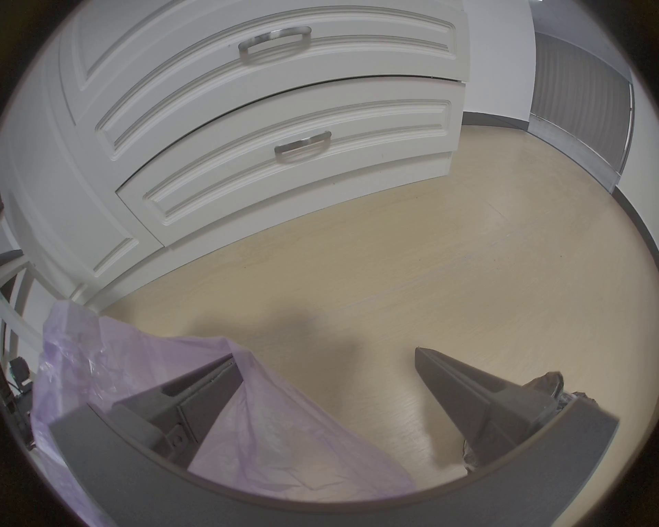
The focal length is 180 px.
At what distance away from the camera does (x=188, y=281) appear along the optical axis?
0.375 m

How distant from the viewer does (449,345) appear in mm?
202

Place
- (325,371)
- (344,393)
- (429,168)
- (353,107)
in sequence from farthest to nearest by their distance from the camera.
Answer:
1. (429,168)
2. (353,107)
3. (325,371)
4. (344,393)

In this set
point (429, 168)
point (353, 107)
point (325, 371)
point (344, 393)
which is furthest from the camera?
point (429, 168)

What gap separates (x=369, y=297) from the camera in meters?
0.269

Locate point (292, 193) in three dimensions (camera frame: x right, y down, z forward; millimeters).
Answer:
(-80, -155, 370)

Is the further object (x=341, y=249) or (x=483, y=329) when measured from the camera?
(x=341, y=249)

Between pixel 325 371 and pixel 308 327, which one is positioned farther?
pixel 308 327

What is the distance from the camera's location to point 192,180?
0.270 m

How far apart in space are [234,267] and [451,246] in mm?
445

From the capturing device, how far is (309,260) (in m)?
0.338

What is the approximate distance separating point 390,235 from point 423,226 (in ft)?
0.248

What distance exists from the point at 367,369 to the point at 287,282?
0.196 metres

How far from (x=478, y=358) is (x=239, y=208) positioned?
497mm

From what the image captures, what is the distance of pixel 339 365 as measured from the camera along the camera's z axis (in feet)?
0.721

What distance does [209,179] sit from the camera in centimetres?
28.2

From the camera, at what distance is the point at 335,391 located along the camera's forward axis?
200mm

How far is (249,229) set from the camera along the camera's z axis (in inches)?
16.02

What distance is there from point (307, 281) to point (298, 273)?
1.01 inches

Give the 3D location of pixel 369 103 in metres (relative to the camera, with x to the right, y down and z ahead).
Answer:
(0.073, -0.295, 0.254)

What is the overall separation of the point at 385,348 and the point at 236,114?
0.422 meters

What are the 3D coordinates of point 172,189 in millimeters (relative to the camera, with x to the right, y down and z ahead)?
(-310, -148, 264)
